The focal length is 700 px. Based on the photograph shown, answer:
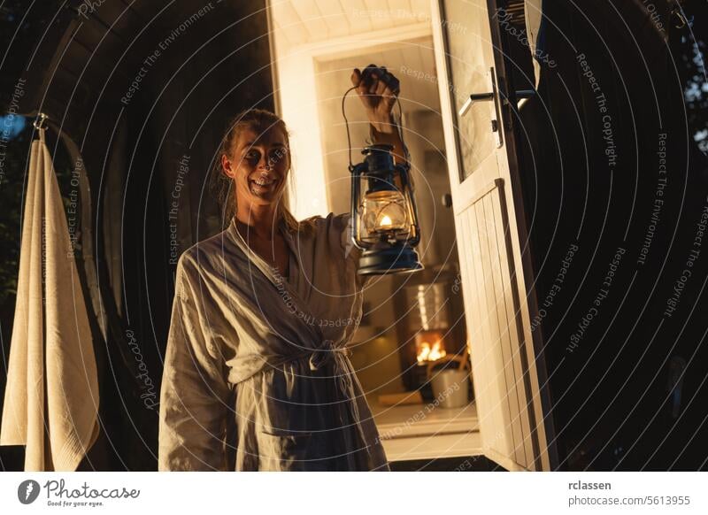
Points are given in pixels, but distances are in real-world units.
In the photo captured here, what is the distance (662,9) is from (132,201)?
1.43 metres

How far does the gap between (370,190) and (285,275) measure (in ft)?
0.89

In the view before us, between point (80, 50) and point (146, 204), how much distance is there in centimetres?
42

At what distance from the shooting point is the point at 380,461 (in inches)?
62.2

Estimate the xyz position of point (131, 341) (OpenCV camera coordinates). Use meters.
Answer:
(-0.58, 0.22, 1.82)

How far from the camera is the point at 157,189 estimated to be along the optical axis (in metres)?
1.86

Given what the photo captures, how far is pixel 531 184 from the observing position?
1.84 meters

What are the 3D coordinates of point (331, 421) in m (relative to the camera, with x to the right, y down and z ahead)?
(-0.05, 0.36, 1.56)

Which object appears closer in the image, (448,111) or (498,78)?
(498,78)

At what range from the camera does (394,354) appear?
2531 millimetres

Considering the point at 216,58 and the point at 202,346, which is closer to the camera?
the point at 202,346

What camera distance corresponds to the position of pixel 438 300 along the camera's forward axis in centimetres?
320

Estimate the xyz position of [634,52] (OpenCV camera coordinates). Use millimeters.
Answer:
(750, -549, 1888)

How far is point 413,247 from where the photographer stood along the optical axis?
5.15ft

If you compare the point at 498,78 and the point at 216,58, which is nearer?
the point at 498,78

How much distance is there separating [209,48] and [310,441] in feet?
3.59

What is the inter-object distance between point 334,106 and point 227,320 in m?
0.88

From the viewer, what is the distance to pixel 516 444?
65.7 inches

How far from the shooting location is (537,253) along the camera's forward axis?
1708mm

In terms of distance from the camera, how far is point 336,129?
7.15 feet

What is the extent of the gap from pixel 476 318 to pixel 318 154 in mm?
698
